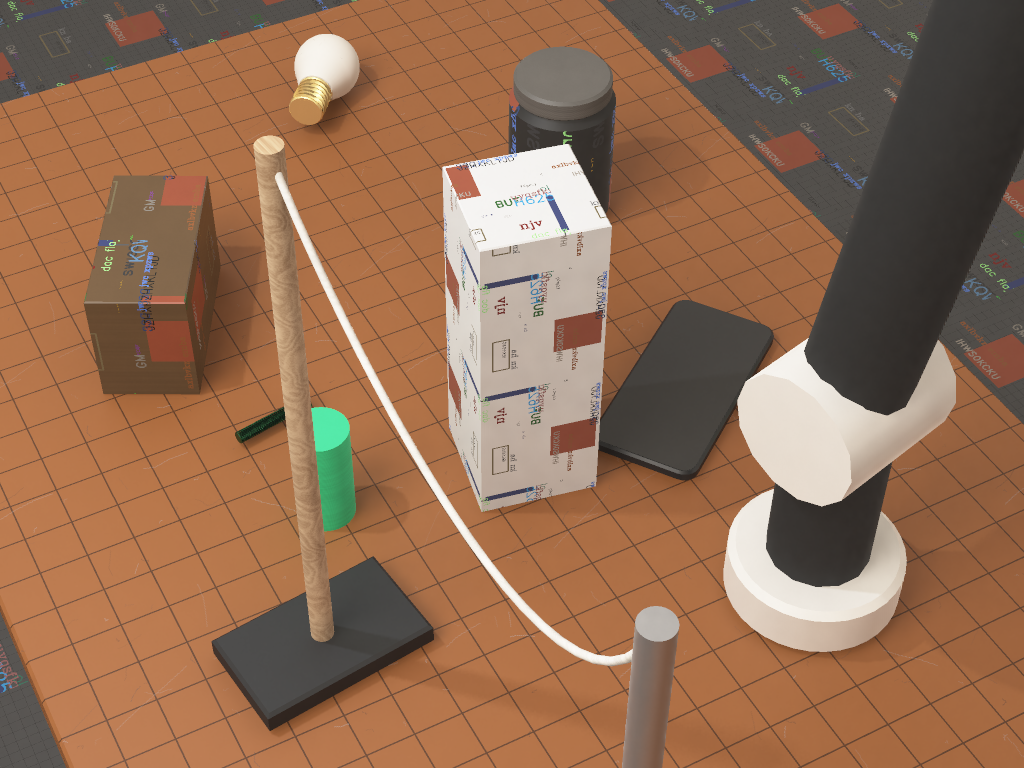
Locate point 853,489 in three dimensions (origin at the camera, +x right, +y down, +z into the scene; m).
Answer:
(0.170, 0.053, 0.908)

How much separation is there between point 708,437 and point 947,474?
0.14 m

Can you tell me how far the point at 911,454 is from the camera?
1.11 metres

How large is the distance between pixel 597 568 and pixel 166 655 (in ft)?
0.81

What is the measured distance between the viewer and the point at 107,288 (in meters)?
1.09

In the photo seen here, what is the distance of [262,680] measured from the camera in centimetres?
97.3

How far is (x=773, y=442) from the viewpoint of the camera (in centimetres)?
92.7

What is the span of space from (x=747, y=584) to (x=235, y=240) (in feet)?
1.49

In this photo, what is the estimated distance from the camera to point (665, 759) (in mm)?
958

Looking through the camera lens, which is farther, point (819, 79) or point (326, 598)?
point (819, 79)

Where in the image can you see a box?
(154, 285)

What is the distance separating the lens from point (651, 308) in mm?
1201

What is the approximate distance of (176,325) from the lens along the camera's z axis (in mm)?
1099

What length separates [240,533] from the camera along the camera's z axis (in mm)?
1064

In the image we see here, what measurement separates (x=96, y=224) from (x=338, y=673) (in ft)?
1.42

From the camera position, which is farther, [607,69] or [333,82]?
[333,82]

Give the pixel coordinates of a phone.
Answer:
[683,389]

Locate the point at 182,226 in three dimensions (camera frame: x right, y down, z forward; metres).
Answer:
(-0.205, -0.098, 1.135)

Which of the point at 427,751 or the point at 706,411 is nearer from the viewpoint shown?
the point at 427,751
